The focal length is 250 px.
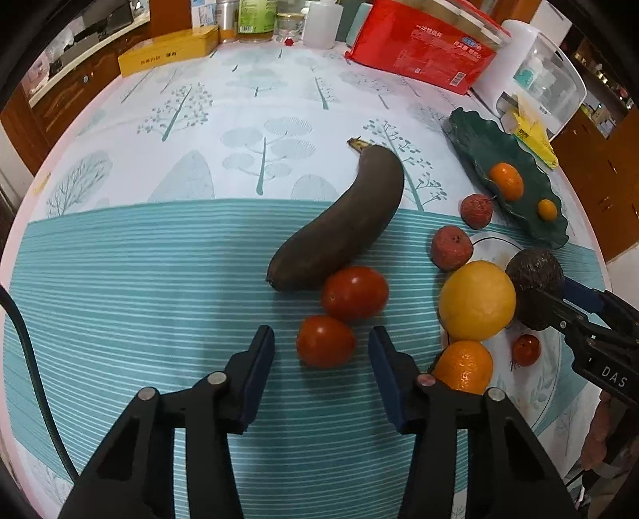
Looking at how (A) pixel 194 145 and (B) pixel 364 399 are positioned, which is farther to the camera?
(A) pixel 194 145

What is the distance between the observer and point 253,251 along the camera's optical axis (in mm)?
145

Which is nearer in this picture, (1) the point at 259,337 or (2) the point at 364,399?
(1) the point at 259,337

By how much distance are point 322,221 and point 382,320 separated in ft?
0.223

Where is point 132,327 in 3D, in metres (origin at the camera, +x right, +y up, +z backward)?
(-0.110, -0.034, -0.113)

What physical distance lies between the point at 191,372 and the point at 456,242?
0.181 m

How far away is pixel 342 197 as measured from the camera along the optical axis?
141 millimetres

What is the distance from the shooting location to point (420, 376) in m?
0.077

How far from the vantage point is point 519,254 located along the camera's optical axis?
0.151m

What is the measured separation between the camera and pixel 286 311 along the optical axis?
135 millimetres

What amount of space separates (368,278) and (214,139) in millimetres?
173

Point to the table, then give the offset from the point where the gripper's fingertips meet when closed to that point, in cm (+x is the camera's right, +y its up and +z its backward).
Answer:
(119, 279), offset (-12.8, 2.9, 1.0)

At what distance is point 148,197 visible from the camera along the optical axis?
0.479 ft

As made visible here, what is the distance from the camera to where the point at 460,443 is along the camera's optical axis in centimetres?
11.7

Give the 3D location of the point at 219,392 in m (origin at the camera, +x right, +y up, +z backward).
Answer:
(-0.033, -0.040, -0.069)

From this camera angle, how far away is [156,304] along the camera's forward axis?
12.2 cm

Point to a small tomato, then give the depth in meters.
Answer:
(324, 341), 0.109 meters

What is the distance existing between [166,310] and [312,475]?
0.412ft

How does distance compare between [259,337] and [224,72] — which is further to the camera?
[224,72]
